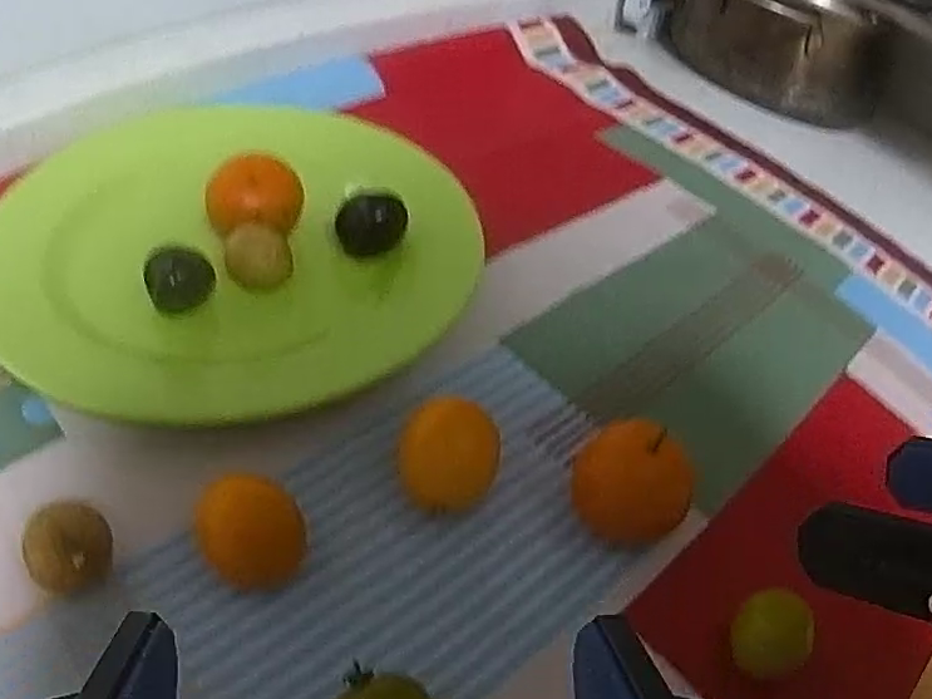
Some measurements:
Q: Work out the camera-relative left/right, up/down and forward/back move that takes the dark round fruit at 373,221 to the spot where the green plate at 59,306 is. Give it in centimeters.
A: left by 12.5, down by 3.6, back by 2.0
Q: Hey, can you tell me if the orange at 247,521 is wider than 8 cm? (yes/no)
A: No
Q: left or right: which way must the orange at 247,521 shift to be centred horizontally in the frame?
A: right
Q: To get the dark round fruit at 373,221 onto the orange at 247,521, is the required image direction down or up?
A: down
